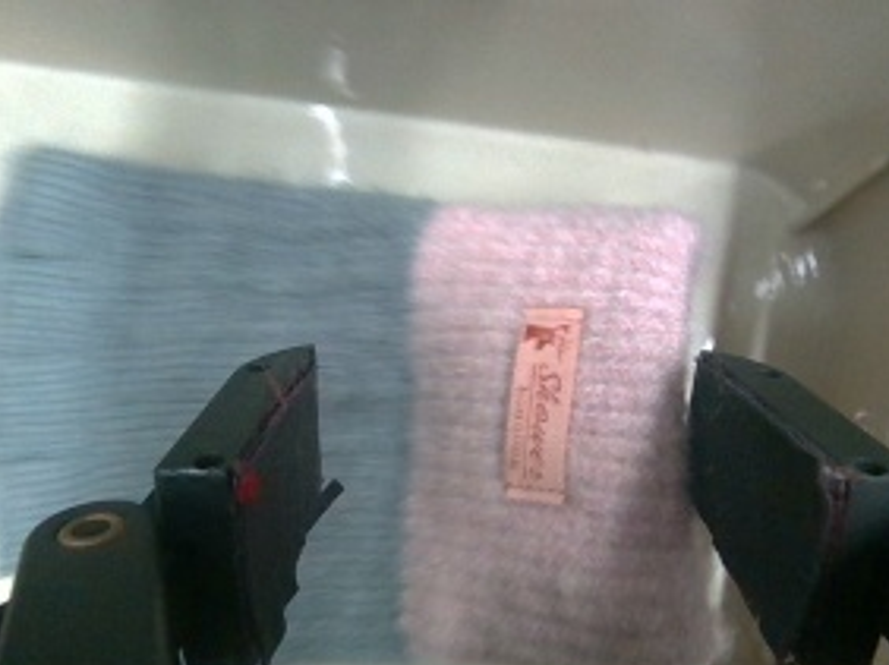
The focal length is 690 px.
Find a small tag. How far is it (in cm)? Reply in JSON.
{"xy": [537, 423], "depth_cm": 10.2}
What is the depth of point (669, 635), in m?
0.093
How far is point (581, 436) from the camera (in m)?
0.100
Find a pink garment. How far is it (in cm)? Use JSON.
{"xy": [550, 587], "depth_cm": 9.7}
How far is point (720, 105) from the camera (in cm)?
14.2
